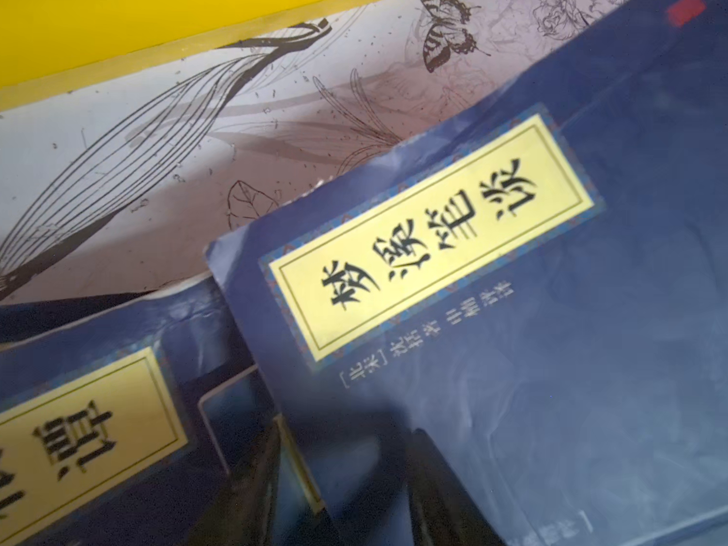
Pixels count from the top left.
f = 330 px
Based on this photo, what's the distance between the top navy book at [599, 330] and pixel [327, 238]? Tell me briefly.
The 3D distance between the top navy book at [599, 330] and pixel [327, 238] comes to 8.4 centimetres.
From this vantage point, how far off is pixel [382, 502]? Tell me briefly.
The z-distance from the camera to pixel [382, 502] is 9.8 centimetres.
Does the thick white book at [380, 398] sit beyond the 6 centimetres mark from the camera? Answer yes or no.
This image doesn't seem to have a thick white book in it.
